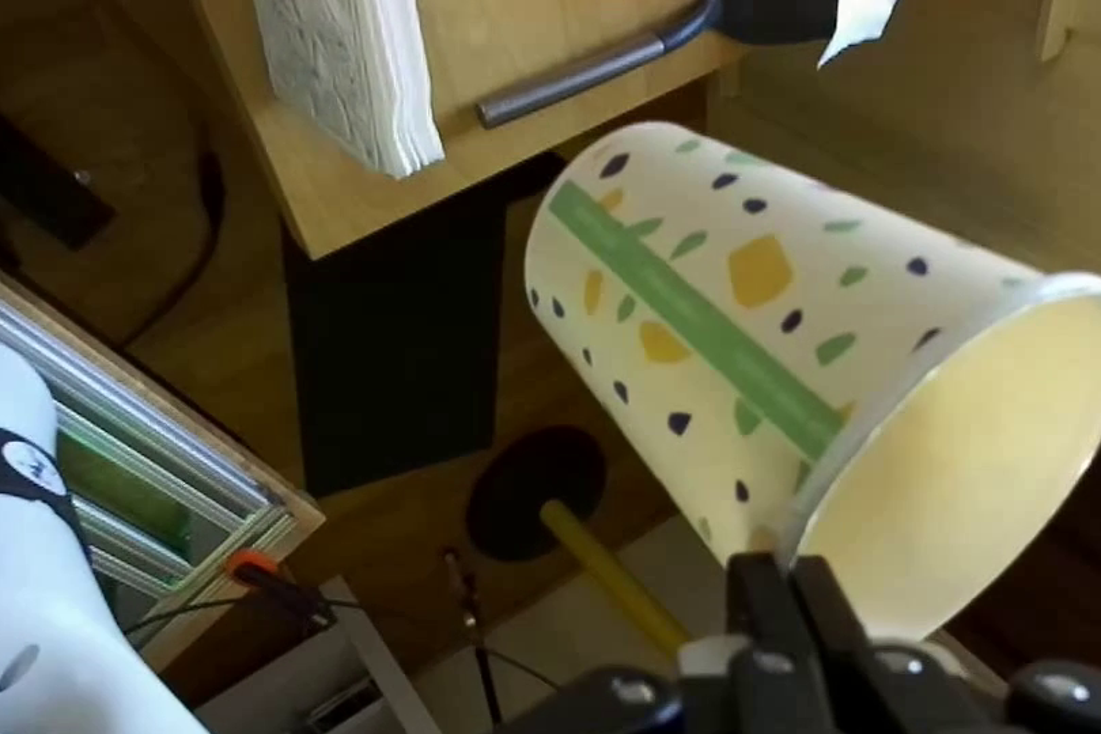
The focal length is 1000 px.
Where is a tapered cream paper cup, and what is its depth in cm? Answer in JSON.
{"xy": [857, 382], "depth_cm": 15.3}
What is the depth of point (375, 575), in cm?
209.9
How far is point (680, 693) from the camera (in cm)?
12.8
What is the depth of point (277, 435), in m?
1.725
